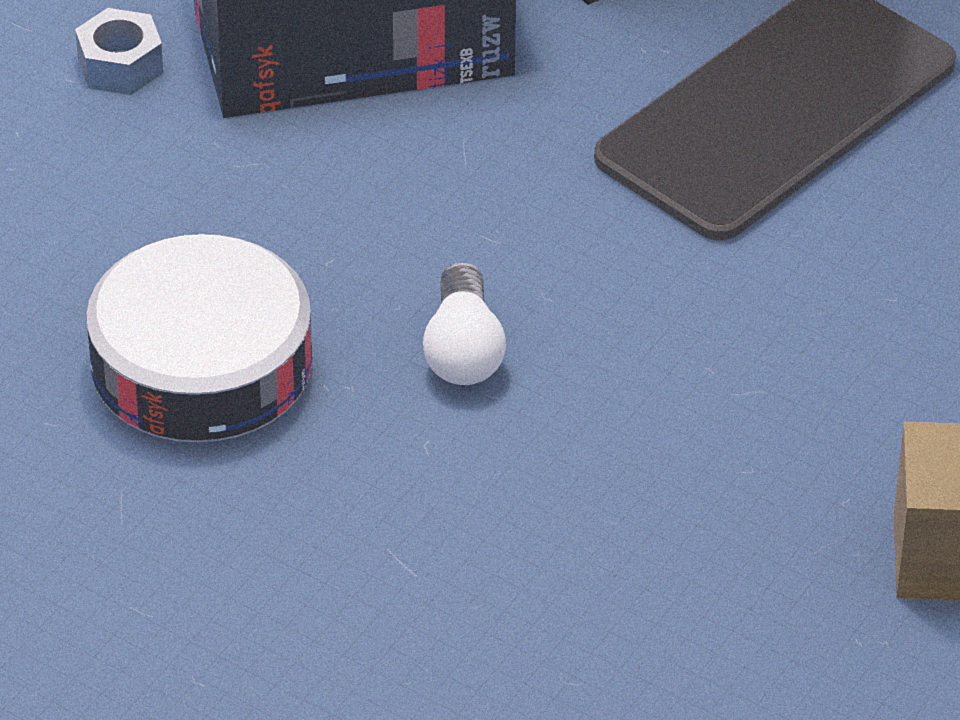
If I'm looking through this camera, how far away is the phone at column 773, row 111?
~166 cm.
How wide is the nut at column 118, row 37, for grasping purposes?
~3 cm.
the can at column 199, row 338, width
~8 cm.
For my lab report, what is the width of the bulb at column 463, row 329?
~3 cm.
